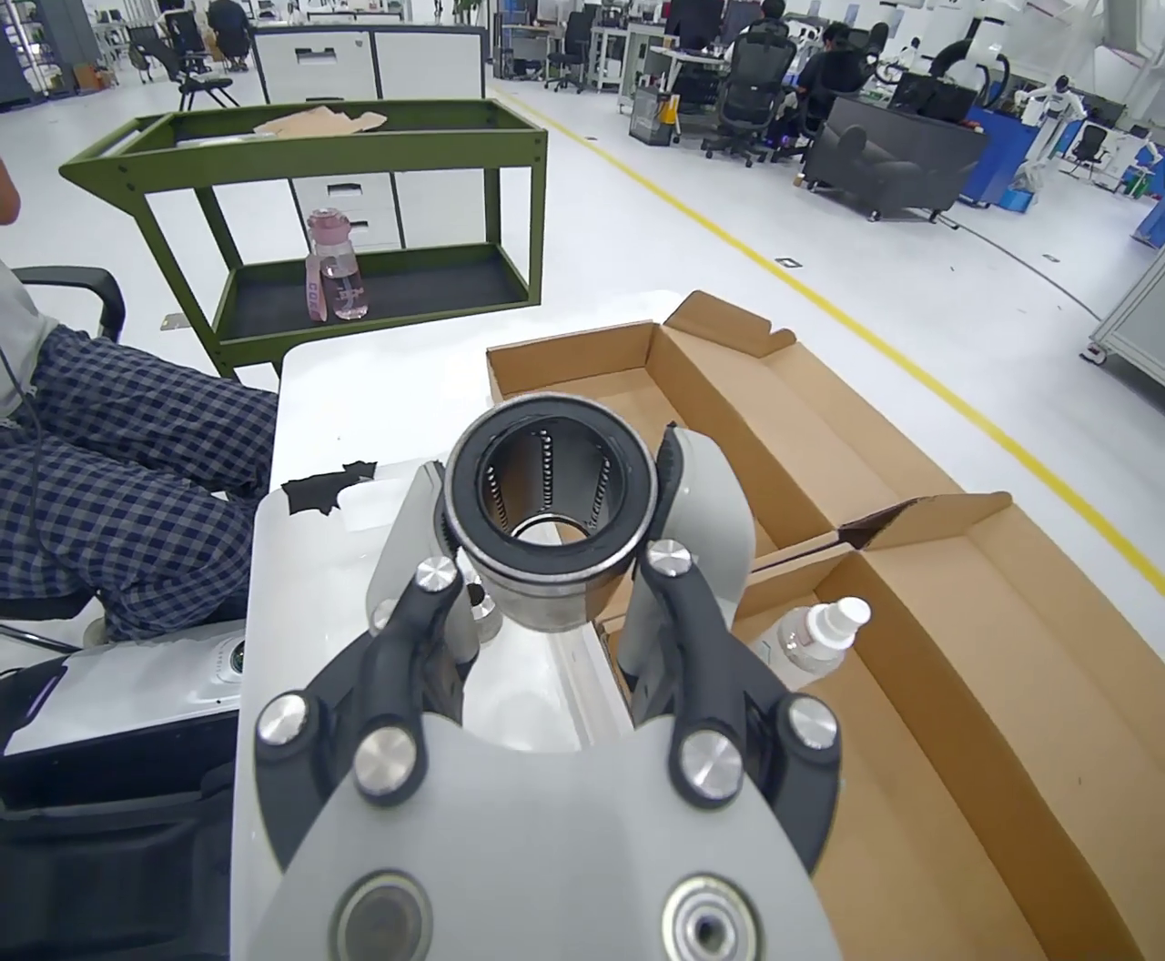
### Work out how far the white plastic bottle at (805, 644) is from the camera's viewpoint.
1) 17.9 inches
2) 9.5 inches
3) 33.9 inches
2)

